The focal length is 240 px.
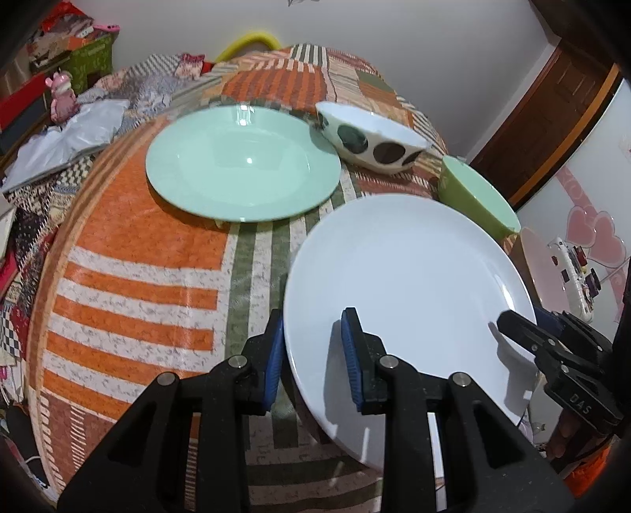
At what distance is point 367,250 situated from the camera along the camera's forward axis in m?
0.160

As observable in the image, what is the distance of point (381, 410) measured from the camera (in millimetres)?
63

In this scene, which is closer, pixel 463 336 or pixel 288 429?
pixel 288 429

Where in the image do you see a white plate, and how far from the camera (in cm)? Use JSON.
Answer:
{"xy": [410, 299], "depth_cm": 14.9}

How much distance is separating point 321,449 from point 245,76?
49.0 centimetres

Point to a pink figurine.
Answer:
[63, 98]

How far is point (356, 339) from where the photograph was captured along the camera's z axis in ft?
0.298

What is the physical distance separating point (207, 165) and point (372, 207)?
14.6 centimetres

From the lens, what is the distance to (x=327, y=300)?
128mm

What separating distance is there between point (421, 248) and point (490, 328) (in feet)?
0.282

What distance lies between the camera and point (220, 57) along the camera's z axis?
3.352 ft

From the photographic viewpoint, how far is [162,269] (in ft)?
0.419

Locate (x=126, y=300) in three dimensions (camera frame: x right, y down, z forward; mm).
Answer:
(-111, 27, 108)

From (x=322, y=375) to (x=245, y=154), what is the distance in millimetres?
201

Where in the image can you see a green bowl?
[478,195]

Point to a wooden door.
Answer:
[552, 118]

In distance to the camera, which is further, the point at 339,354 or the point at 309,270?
the point at 309,270

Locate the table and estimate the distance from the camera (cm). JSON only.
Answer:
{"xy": [138, 276], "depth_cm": 11.9}

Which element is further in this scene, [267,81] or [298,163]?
[267,81]

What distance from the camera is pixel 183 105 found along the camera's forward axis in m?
0.312

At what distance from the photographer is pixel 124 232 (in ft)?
0.420

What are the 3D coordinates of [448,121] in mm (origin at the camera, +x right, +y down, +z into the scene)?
(1147, -1158, 1648)

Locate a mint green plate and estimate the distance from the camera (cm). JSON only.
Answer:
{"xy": [242, 163], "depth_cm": 20.3}
